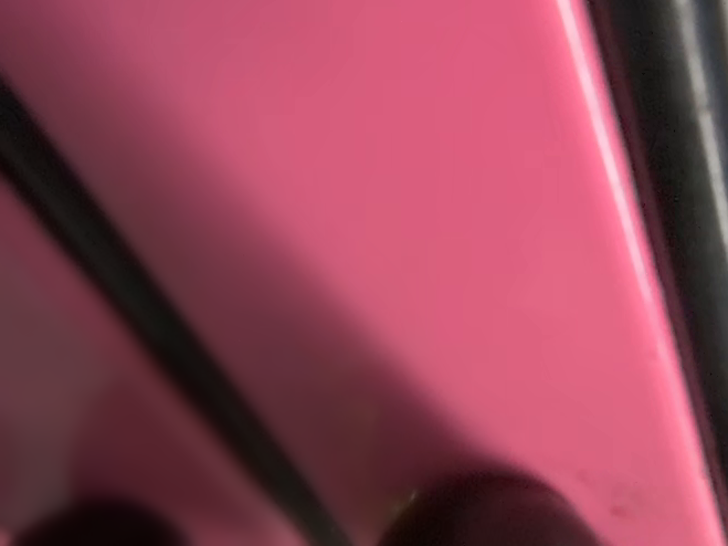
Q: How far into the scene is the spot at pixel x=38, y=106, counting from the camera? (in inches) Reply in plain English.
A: Depth: 2.6 in.
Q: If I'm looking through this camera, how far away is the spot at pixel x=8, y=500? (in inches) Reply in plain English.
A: Roughly 5.0 in from the viewpoint.
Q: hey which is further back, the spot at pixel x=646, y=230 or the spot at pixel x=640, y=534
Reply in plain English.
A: The more distant is the spot at pixel x=640, y=534.
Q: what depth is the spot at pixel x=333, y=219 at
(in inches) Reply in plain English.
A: 2.6 in, roughly.
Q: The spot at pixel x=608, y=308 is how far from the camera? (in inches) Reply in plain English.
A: The camera is 2.5 in from the spot at pixel x=608, y=308.
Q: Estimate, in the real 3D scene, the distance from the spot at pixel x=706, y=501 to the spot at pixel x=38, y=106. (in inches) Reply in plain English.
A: Close to 2.9 in.
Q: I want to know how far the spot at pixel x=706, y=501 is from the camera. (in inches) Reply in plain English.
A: That's 3.0 in.
